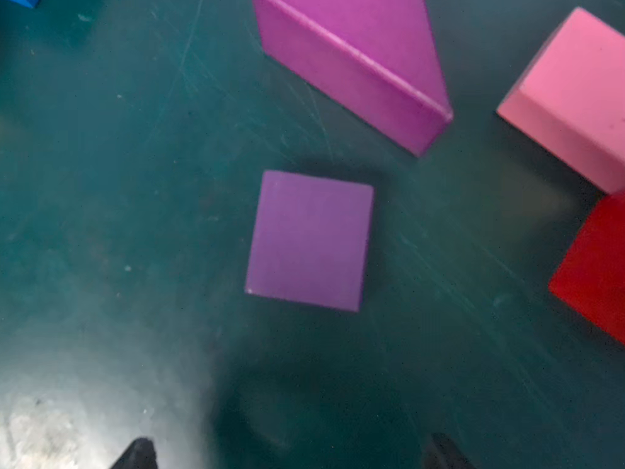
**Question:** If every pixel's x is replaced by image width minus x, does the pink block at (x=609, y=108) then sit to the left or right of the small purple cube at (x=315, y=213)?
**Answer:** left

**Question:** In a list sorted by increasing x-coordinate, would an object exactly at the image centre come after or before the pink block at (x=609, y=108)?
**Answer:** before

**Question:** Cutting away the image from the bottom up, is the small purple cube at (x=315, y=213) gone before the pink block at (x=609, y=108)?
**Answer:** yes

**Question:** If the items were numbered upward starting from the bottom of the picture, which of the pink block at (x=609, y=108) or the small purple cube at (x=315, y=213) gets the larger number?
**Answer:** the pink block

